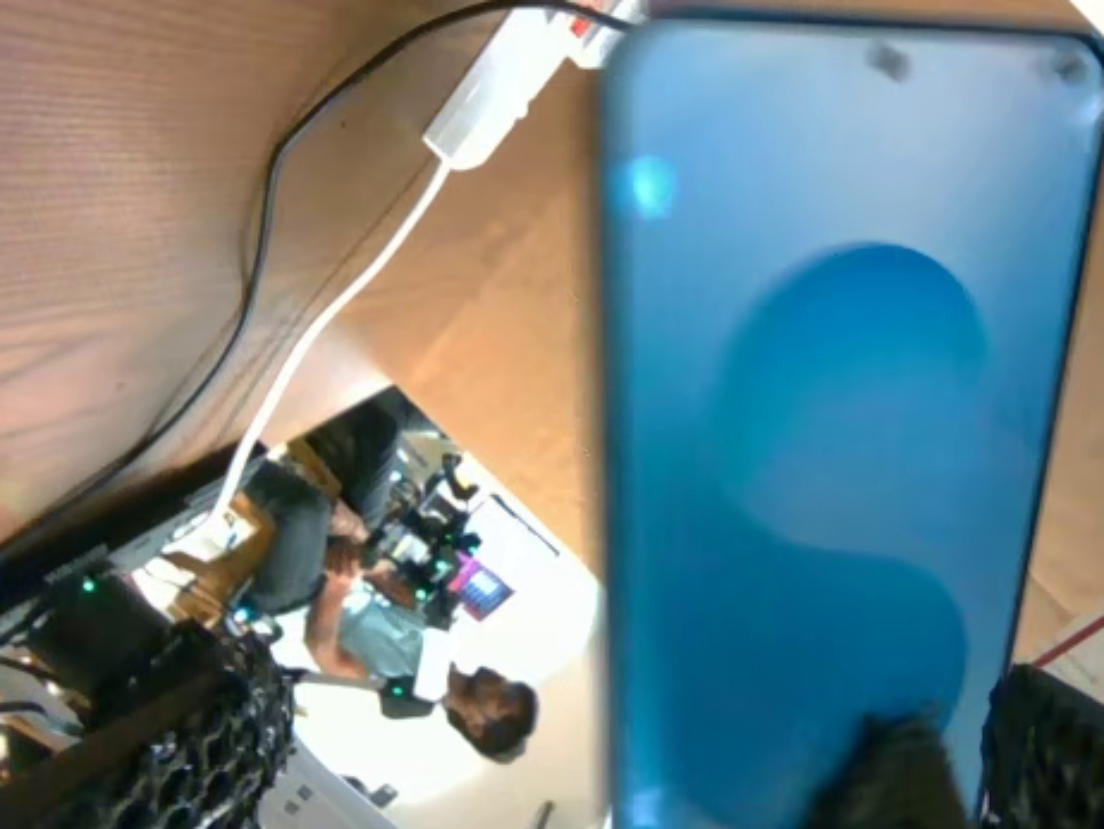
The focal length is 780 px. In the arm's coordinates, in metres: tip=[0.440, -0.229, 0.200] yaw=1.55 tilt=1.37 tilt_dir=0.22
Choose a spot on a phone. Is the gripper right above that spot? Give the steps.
Phone: at (854, 156)
Spot straight below the gripper: left of the picture
Gap right in the picture ≈ 0.070 m
Gap up in the picture ≈ -0.017 m
Picture right, in the arm's axes = (cos(yaw), sin(yaw)) = (cos(1.55), sin(1.55)) = (0.021, 1.000)
Picture up, in the arm's axes = (-sin(yaw), cos(yaw)) = (-1.000, 0.021)
Move = gap right × picture right + gap up × picture up = 0.070 × (0.021, 1.000) + (-0.017) × (-1.000, 0.021) = (0.018, 0.070) m
New position = tip + move = (0.440, -0.229) + (0.018, 0.070) = (0.458, -0.159) m
Distance to move = √(0.018² + 0.070²) = 0.072 m
Lined up (within 0.02 m)? 0.072 ≥ 0.02, so no
